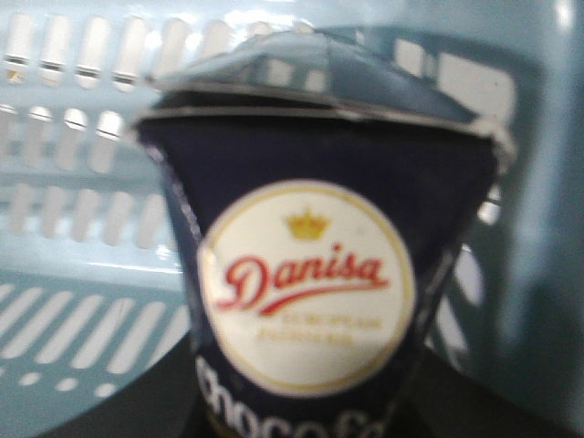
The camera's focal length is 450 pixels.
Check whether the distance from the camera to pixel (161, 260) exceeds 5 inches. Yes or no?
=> Yes.
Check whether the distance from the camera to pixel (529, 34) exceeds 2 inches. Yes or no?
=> Yes.
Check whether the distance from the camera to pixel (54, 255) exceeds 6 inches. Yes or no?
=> Yes.
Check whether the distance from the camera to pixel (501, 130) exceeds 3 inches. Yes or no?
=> Yes.
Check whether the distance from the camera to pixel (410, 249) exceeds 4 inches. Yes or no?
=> No.
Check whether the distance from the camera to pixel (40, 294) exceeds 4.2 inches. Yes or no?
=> Yes.
